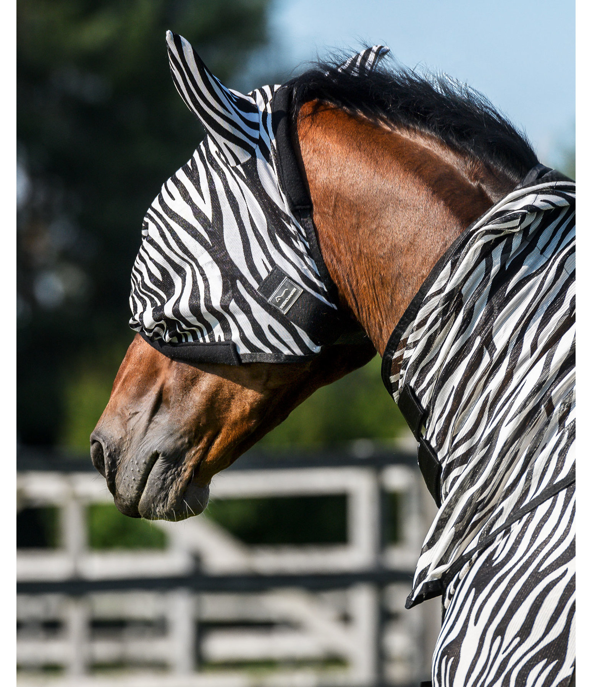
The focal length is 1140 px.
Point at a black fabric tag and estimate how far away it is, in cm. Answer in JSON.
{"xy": [302, 307], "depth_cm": 150.8}
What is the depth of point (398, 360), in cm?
146.7
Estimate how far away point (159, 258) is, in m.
1.600
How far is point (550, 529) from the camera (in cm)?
127.6
